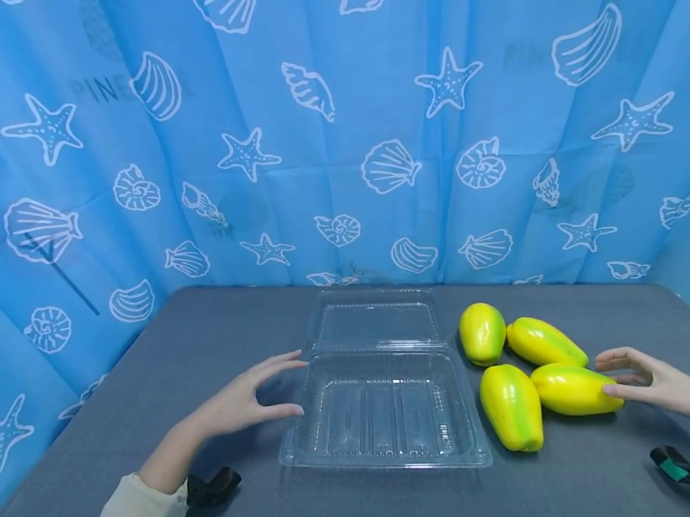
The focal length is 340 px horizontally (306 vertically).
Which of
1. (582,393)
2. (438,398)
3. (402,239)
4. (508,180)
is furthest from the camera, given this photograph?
(402,239)

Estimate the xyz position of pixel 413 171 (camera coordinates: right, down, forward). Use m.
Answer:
(0.113, -0.159, 0.556)

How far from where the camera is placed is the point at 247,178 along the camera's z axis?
1.918 ft

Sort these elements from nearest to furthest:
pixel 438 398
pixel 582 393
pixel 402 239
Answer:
pixel 582 393
pixel 438 398
pixel 402 239

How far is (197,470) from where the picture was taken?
0.389 m

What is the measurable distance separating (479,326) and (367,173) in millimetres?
324

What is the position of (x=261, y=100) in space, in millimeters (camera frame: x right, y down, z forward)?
(-121, -255, 500)

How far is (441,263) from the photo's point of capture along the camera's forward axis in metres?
0.662

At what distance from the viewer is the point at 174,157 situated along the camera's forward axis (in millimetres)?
588

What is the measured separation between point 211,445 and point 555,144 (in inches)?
25.59

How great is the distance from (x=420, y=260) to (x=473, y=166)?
0.212m

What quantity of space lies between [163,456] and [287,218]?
42.1cm

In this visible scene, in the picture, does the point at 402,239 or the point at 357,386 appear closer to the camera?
the point at 357,386

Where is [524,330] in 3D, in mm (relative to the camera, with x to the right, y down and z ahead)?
(270, 121, 502)

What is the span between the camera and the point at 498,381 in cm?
43.4

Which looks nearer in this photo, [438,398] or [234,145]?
[438,398]

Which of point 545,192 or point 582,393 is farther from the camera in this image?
point 545,192

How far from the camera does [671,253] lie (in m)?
0.600

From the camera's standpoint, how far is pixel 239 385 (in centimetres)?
40.5

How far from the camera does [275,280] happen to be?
2.450 feet

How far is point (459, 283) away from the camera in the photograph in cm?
69.1

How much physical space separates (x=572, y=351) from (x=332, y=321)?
0.371 m

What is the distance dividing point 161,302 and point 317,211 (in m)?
0.403
